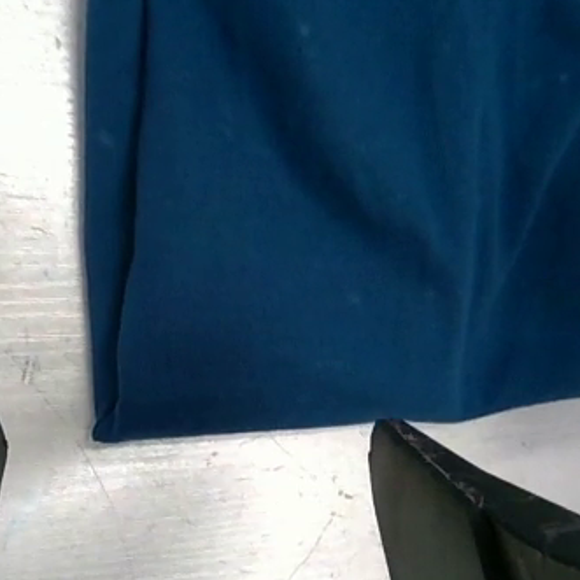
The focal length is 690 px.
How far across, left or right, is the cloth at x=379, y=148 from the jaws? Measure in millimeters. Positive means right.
50
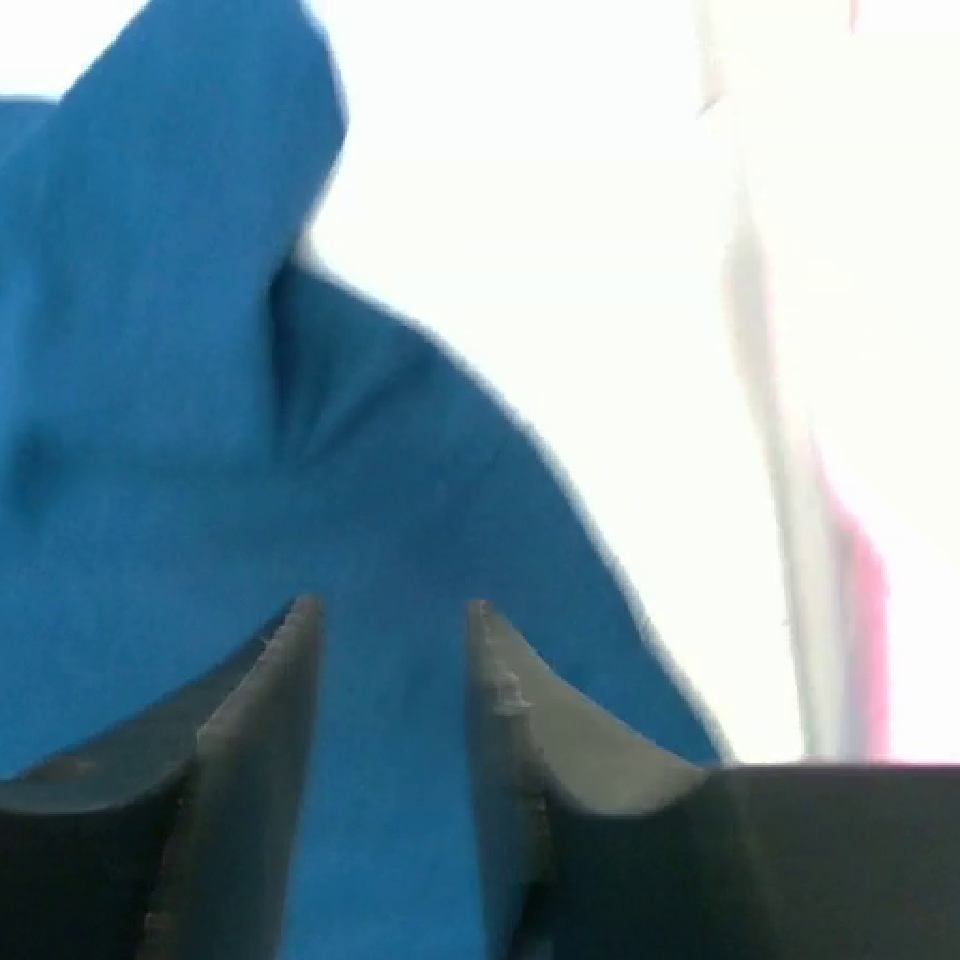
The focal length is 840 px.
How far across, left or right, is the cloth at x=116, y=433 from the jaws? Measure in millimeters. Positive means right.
-80
